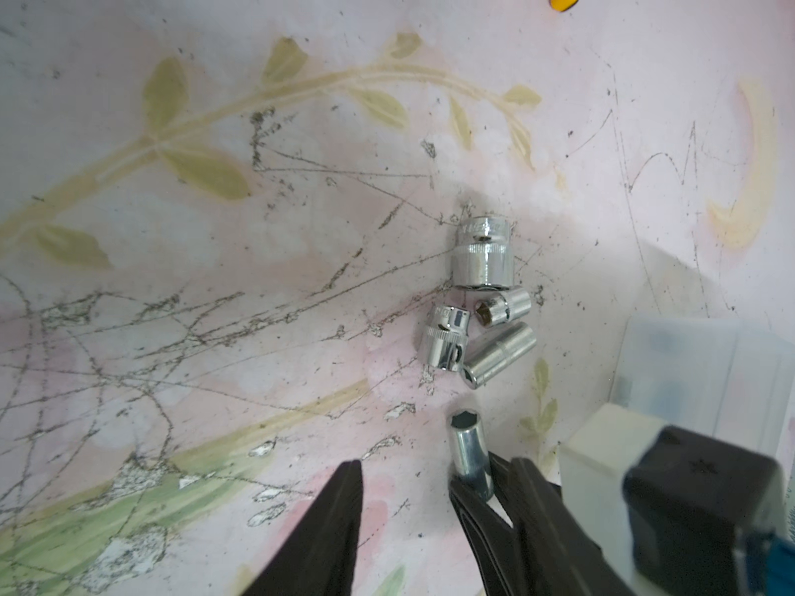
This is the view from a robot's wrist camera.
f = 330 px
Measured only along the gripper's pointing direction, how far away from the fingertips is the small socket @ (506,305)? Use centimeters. Approximately 10.0 cm
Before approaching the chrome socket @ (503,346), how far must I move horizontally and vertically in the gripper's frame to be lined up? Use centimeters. Right 3.9 cm / down 2.5 cm
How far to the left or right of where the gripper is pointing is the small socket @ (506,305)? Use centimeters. Right 4.0 cm
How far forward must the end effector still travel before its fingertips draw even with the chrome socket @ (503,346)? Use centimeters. Approximately 9.5 cm
